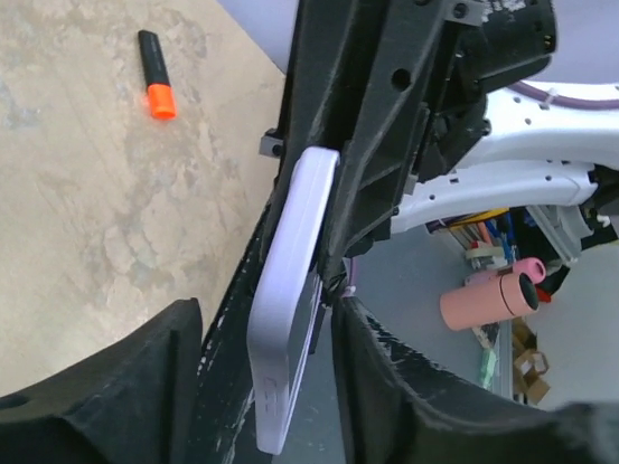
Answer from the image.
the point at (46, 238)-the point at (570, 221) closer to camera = point at (46, 238)
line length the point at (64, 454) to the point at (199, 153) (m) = 0.500
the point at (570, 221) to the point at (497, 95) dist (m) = 1.147
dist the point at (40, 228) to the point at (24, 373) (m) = 0.114
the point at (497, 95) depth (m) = 0.364
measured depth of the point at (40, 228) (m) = 0.380
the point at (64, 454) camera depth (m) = 0.056
